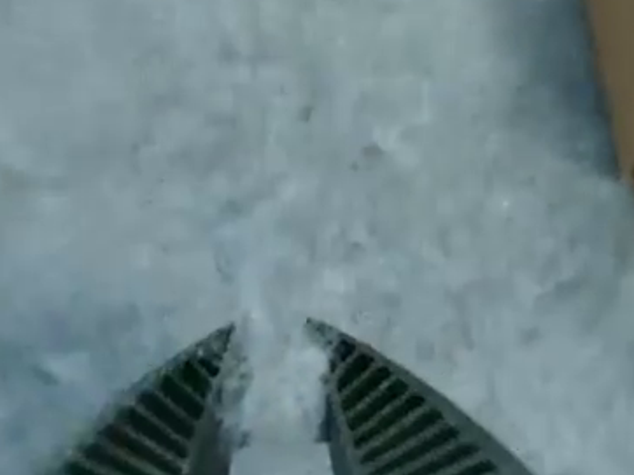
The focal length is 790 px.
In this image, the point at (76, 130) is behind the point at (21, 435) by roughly 3.5cm.
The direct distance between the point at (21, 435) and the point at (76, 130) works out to 8.4cm.
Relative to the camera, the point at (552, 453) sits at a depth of 18.0cm.
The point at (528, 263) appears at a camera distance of 19.9cm.
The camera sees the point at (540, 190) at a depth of 20.7cm.
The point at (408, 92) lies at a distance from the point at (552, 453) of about 10.1cm.
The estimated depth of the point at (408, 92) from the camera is 22.1cm.
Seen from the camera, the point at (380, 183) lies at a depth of 21.0cm.
